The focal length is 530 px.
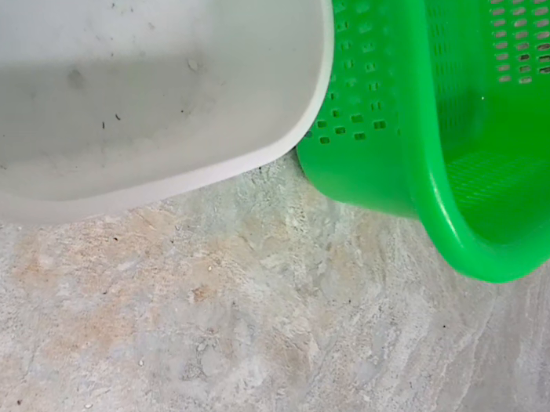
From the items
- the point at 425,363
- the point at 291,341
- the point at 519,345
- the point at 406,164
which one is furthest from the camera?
the point at 519,345

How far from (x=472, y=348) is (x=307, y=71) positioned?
0.290 metres

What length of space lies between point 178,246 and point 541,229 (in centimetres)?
16.2

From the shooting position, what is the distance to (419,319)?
0.367 m

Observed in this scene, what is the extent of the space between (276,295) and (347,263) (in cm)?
5.8

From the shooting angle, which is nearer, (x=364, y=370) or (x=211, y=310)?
(x=211, y=310)

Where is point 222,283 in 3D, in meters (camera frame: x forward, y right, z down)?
(0.250, -0.027, 0.035)

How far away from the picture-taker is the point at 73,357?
0.197 meters

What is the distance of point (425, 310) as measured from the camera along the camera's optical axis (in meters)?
0.373

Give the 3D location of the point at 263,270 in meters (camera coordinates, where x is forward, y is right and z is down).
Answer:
(0.269, -0.009, 0.031)

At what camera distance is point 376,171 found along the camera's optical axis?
0.234 meters

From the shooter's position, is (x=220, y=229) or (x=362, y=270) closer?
(x=220, y=229)

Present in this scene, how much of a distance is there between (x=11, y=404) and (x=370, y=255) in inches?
8.54

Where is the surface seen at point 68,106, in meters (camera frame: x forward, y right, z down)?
(0.193, -0.081, -0.036)

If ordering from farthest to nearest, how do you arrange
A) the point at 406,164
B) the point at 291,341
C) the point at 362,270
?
the point at 362,270 → the point at 291,341 → the point at 406,164

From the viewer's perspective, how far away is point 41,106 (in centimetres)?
18.5

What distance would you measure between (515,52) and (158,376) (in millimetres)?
324

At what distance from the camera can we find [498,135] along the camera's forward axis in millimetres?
404

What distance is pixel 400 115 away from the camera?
19.3 centimetres

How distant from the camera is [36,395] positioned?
0.612ft

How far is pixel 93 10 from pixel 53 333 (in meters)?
0.120

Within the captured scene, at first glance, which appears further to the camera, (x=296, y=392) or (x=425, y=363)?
(x=425, y=363)

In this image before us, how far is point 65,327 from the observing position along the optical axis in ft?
0.638
